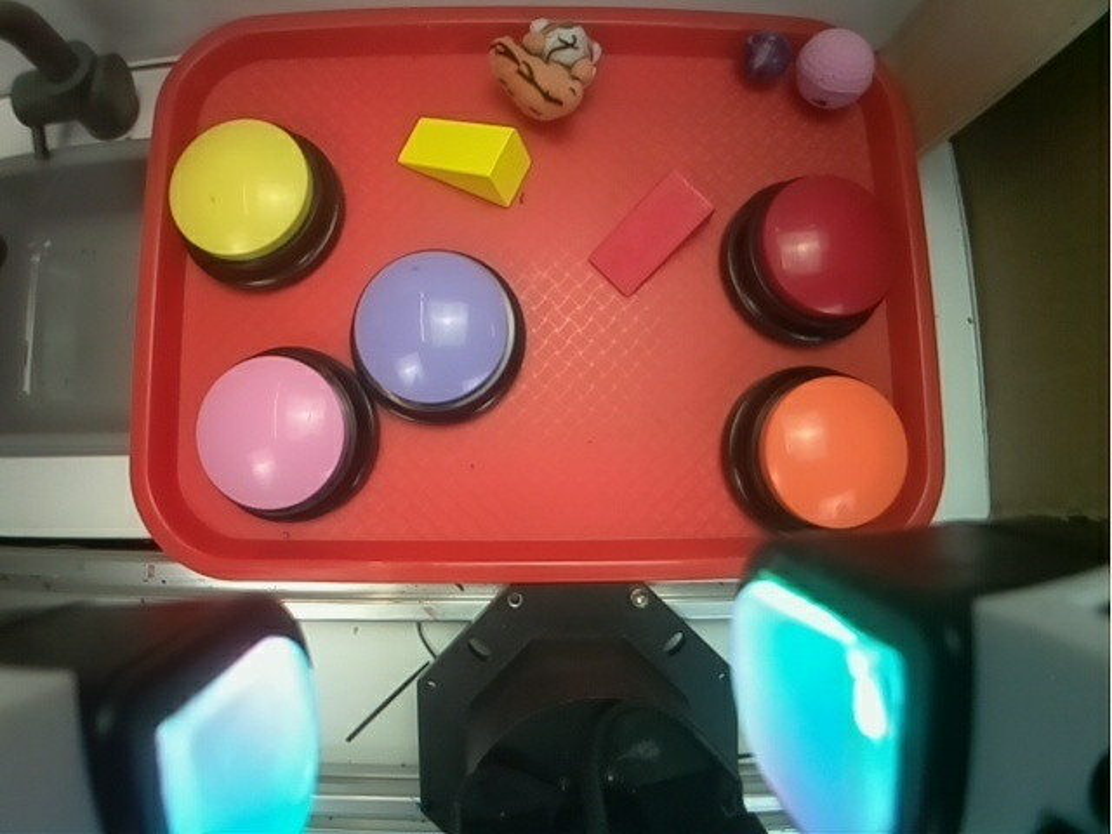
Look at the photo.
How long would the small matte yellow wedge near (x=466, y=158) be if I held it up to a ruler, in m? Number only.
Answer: 0.065
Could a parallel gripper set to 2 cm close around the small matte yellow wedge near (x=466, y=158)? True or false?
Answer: False.
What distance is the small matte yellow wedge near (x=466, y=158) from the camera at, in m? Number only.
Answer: 0.281
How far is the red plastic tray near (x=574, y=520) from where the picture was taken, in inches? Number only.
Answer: 11.4
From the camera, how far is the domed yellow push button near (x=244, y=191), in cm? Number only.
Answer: 26.1
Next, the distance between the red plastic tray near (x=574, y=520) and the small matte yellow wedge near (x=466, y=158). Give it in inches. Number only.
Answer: 7.4
